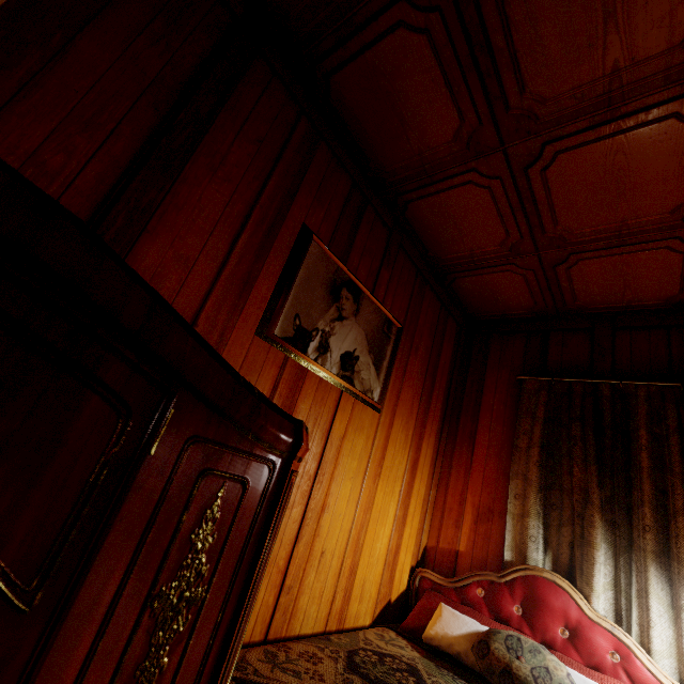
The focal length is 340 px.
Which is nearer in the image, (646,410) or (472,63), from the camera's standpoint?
(472,63)

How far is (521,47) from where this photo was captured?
1.36 meters

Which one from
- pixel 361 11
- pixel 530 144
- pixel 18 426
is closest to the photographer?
pixel 18 426

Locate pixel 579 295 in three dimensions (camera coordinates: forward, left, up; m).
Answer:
(2.53, -1.76, 0.34)

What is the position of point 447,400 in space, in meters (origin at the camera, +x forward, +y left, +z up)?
(2.96, -0.91, -0.50)

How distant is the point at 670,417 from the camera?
206 centimetres

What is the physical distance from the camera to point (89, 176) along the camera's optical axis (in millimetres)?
1052

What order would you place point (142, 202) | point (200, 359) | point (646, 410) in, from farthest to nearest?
1. point (646, 410)
2. point (142, 202)
3. point (200, 359)

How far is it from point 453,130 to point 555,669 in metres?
2.58

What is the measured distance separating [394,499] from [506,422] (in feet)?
3.62

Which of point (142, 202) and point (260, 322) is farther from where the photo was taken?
point (260, 322)

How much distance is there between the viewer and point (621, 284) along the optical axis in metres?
2.31

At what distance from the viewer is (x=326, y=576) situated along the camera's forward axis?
1.80 m

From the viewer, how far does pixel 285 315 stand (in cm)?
161

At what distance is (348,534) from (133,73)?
2.28 metres

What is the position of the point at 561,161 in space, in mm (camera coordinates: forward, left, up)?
(1704, -1094, 897)

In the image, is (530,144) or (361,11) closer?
(361,11)

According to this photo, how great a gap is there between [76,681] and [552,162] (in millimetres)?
2411

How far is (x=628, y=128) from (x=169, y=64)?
1897 millimetres

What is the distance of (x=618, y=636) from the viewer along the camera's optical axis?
1732 mm

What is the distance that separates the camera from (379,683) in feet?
4.50

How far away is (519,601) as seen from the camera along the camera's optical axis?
2.03m

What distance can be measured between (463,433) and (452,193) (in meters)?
1.87
